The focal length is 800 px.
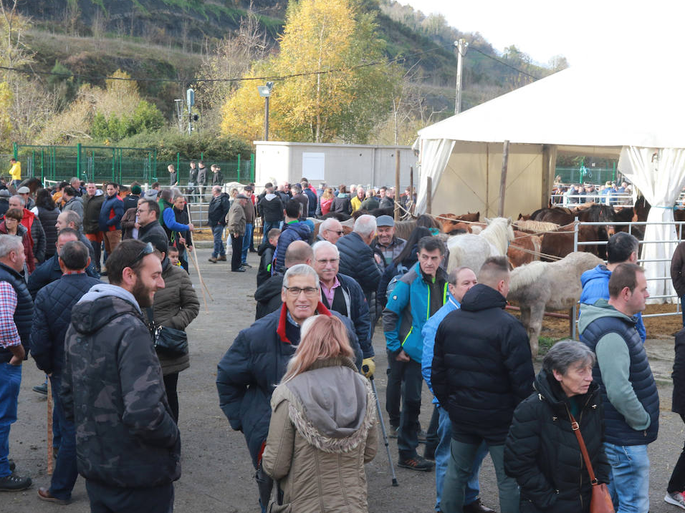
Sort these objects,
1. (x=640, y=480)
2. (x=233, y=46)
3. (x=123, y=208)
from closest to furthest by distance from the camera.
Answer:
1. (x=640, y=480)
2. (x=123, y=208)
3. (x=233, y=46)

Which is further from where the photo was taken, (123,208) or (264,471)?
(123,208)

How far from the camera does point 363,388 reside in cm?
327

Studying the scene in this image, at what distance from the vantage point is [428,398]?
7.89m

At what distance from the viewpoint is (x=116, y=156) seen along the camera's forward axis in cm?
3088

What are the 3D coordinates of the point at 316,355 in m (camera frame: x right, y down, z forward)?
(-0.10, 0.39, 3.12)

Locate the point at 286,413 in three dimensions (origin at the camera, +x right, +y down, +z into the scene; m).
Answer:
(-0.22, 0.62, 3.12)

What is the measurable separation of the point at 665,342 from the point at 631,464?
748 cm

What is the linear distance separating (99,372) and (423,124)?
1951 inches

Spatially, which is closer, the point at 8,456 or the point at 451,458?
the point at 451,458

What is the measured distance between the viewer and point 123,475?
3.19 metres

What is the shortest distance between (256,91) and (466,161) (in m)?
27.5

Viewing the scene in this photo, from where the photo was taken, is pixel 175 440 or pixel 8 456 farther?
pixel 8 456

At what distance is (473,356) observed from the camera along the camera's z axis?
432cm

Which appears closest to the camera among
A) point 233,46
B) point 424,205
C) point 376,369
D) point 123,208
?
point 376,369

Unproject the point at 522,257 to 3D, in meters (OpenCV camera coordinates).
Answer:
(2.83, 0.01, 12.46)

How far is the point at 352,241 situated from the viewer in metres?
7.12

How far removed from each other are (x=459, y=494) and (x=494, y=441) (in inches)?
16.3

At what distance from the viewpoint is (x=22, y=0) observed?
7487 cm

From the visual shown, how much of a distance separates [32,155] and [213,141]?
7636mm

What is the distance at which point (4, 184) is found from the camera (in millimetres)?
21457

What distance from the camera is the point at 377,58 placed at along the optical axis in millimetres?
46804

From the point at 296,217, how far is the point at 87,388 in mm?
5939
